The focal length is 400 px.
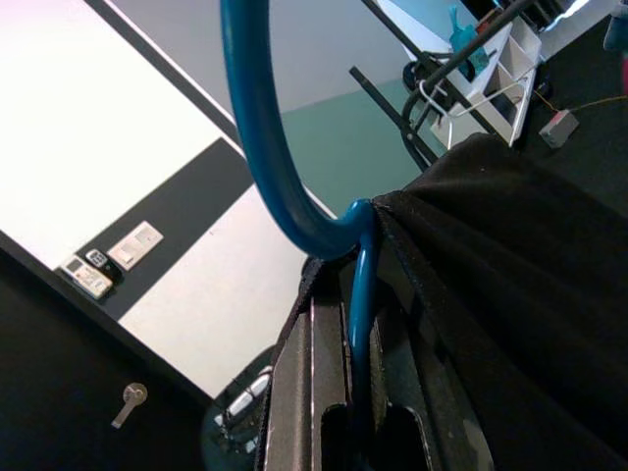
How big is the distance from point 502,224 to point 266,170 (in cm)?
9.2

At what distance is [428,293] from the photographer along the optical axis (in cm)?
7.4

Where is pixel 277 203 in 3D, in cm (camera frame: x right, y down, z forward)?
(-0.6, -0.3, 6.3)

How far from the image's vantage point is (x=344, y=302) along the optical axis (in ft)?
0.28

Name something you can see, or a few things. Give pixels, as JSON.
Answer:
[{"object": "blue hanger", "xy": [257, 129]}]

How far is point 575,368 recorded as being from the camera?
3.70 inches

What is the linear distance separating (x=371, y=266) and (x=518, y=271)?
5.3cm

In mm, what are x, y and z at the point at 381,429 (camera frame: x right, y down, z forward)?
(11, 34, 65)

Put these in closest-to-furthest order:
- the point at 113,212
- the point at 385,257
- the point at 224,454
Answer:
the point at 385,257 → the point at 224,454 → the point at 113,212

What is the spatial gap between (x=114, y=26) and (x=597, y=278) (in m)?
1.66

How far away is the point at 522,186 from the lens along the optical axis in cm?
13.4

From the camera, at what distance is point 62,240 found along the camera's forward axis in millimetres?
1078

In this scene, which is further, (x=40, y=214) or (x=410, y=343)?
(x=40, y=214)

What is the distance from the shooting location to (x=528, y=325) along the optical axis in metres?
0.10

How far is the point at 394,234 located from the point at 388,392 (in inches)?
1.34

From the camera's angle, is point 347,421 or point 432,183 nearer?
point 347,421

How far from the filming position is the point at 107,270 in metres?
1.10

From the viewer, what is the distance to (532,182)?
13.8cm
